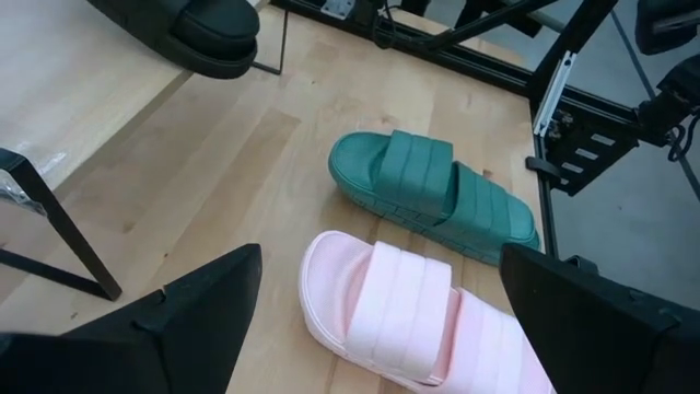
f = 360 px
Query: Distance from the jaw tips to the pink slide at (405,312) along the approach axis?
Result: Around 0.133 metres.
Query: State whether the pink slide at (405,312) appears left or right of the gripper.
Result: Right.
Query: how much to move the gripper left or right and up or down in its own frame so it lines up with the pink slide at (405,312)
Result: 0.030 metres right, then 0.121 metres down.
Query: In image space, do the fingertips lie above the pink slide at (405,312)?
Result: Yes.
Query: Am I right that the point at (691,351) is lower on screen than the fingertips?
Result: Yes.
